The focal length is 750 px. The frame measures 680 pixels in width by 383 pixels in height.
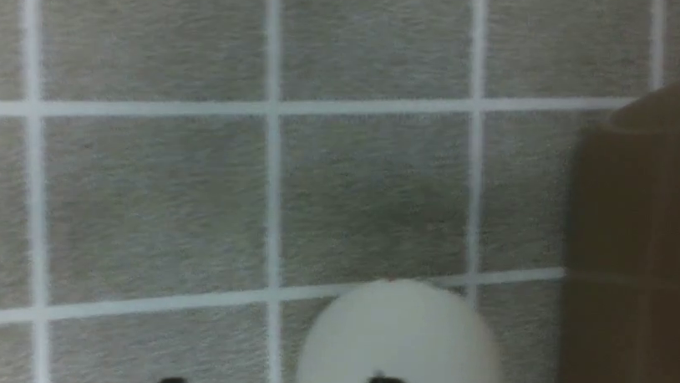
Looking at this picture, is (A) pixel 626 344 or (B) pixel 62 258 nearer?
(B) pixel 62 258

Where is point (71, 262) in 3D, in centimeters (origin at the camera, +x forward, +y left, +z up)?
(14.8, 5.4, -1.4)

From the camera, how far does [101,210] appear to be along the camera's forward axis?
0.493 ft

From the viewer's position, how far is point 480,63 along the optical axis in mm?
181

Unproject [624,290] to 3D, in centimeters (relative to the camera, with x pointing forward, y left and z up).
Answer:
(17.1, -6.2, -2.2)

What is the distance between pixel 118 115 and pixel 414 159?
2.64 inches

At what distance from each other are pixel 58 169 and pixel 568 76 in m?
0.120

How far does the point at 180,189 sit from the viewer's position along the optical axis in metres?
0.156

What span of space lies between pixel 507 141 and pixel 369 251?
4.3cm

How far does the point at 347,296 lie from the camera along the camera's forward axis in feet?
0.556

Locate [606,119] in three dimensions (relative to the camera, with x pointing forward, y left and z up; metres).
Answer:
(0.193, -0.064, 0.017)

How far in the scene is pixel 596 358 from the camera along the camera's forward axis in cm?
17.8

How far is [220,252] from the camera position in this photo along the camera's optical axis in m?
0.159

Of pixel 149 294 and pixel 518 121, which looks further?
pixel 518 121

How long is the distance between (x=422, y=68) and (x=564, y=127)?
40mm

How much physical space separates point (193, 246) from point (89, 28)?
0.049 meters

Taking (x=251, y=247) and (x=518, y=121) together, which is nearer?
(x=251, y=247)

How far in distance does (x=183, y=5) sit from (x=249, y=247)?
0.171 ft

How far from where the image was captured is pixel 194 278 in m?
0.157

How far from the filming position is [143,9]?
6.07 inches

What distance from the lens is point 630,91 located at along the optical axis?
0.196 meters
